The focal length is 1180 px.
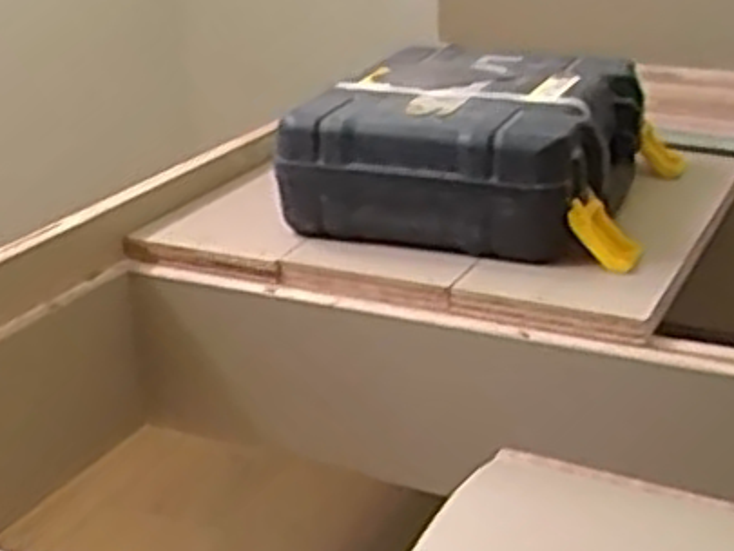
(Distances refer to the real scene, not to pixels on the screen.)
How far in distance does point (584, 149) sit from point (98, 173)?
1.408 meters

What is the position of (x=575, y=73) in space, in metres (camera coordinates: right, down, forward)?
(0.189, -0.183, 1.062)

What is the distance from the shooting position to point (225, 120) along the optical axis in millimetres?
1993

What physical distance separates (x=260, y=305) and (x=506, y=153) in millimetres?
238

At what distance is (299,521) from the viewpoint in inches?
55.24

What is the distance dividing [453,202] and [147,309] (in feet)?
0.939

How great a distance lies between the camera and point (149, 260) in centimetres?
99.3

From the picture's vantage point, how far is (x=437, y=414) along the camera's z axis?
36.14 inches

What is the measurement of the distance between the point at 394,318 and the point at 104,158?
1.346 m

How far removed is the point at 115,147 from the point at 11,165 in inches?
8.88

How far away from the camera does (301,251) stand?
1.007 m

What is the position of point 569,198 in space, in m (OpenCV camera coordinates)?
(0.155, -0.059, 0.900)

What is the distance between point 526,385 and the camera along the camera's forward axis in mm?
871

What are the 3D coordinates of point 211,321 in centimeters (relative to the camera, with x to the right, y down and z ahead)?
(-13.0, 3.9, 98.6)

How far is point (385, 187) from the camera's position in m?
0.925

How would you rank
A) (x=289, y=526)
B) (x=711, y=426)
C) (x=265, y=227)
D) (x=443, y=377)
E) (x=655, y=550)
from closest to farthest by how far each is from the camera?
(x=655, y=550) < (x=711, y=426) < (x=443, y=377) < (x=265, y=227) < (x=289, y=526)

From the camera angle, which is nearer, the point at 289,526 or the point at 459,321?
the point at 459,321

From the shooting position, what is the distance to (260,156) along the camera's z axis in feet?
3.831

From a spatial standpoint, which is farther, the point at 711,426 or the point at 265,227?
the point at 265,227

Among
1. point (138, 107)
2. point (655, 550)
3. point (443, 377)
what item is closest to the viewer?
point (655, 550)

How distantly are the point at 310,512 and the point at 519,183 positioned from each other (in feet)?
2.157

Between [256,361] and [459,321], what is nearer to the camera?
[459,321]

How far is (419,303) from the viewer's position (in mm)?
903
